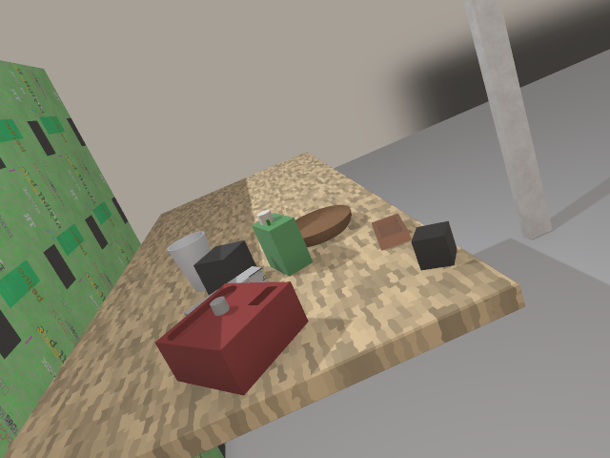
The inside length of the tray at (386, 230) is 3 inches.
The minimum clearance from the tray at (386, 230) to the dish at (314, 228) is 2 inches.
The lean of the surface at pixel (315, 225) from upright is 89 degrees.
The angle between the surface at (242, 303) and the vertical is 90 degrees.
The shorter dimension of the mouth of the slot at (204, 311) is 1 inch.
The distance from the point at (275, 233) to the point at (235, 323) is 8 inches.
